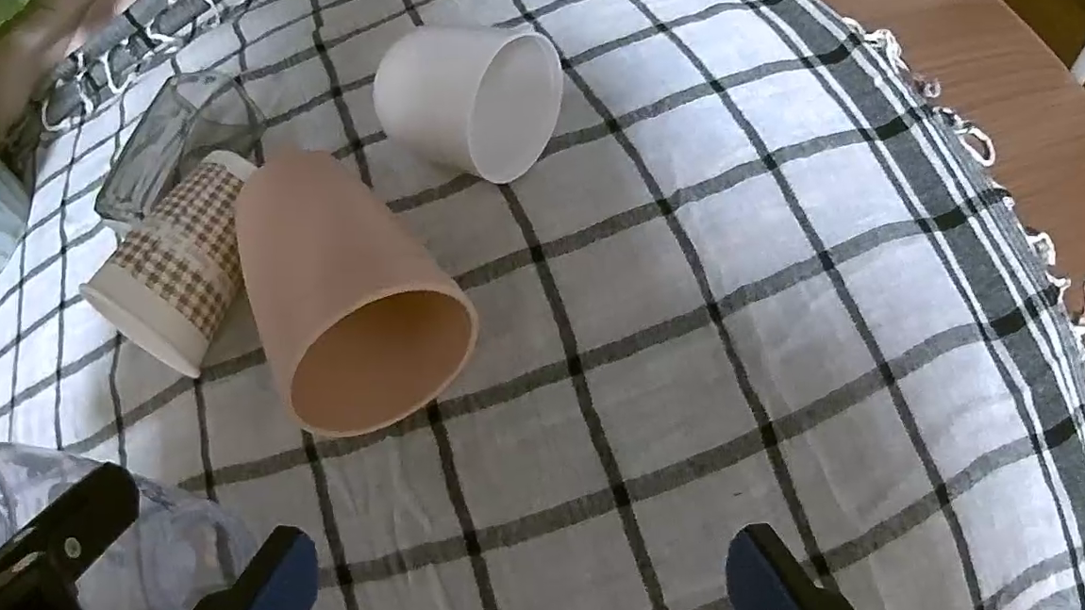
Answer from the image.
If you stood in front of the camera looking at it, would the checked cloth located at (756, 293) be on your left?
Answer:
Yes
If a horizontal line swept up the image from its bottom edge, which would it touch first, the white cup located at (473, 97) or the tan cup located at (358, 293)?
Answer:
The tan cup
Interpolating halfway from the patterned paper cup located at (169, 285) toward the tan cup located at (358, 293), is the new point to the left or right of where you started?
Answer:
Right
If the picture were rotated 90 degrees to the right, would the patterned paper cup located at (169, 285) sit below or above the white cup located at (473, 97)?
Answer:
Above
